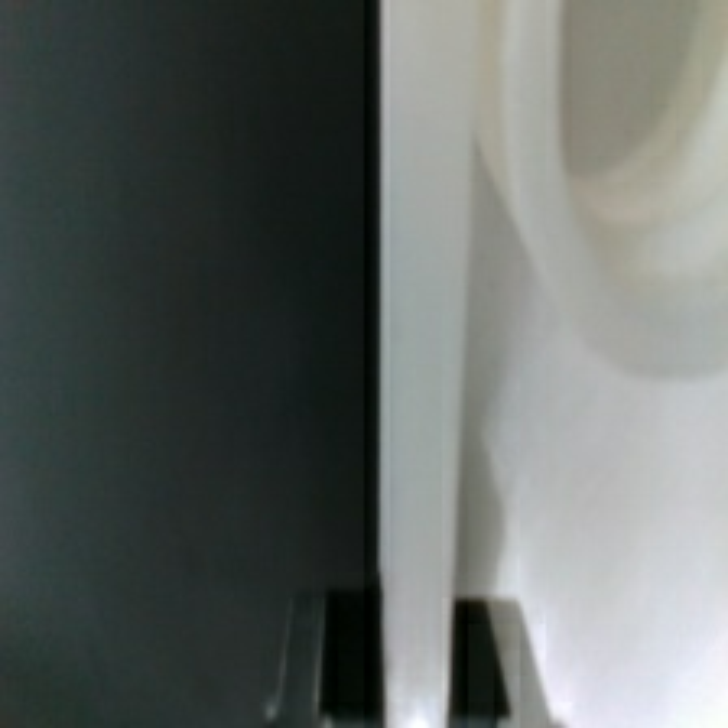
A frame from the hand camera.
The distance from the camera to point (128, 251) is 105 mm.
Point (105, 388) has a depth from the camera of 114 mm.
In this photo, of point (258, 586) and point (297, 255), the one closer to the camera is point (297, 255).
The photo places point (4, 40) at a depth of 97 mm.
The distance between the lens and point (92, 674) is 137 mm.
